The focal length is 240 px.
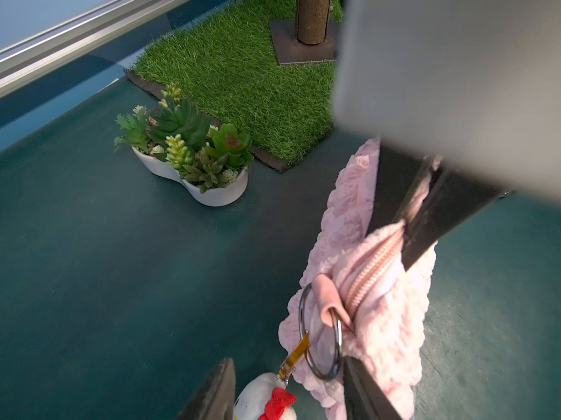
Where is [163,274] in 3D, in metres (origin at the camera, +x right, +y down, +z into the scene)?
(-0.125, 0.066, 0.256)

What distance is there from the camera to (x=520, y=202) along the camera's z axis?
29.9 cm

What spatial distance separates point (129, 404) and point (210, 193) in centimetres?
19.6

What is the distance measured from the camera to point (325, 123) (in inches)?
14.13

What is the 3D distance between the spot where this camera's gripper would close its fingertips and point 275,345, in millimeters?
146

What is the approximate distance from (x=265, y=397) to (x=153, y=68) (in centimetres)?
46.4

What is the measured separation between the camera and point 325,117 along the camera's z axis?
0.365 m

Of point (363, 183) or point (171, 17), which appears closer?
point (363, 183)

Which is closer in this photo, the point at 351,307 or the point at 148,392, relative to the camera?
the point at 351,307

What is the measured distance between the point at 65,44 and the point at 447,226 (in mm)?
501

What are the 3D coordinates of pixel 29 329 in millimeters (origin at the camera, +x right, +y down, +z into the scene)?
(-243, 109, 232)

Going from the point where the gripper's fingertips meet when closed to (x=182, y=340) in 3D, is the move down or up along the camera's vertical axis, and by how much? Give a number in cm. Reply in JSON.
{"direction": "down", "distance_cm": 6.3}

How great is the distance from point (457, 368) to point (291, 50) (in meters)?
0.500

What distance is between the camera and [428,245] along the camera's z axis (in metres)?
0.085

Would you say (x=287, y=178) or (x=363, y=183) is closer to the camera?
(x=363, y=183)

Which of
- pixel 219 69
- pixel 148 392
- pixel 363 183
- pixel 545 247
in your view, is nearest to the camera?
pixel 363 183

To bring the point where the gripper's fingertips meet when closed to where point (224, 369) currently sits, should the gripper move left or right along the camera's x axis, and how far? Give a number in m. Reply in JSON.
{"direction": "left", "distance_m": 0.024}

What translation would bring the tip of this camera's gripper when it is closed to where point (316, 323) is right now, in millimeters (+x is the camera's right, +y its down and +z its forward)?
(11, -11, 5)

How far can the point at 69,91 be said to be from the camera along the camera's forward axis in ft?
1.277

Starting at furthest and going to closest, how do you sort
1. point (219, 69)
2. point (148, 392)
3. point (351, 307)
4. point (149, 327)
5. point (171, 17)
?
point (171, 17) → point (219, 69) → point (149, 327) → point (148, 392) → point (351, 307)

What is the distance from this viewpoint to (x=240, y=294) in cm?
24.5

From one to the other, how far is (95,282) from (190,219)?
0.112m

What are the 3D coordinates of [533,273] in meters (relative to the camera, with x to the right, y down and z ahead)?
(0.291, 0.068, 0.254)

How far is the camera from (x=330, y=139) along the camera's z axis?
351mm

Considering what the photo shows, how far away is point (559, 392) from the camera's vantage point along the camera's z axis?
20.0 cm

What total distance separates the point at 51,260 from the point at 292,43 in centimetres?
47.7

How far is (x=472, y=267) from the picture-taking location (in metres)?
0.258
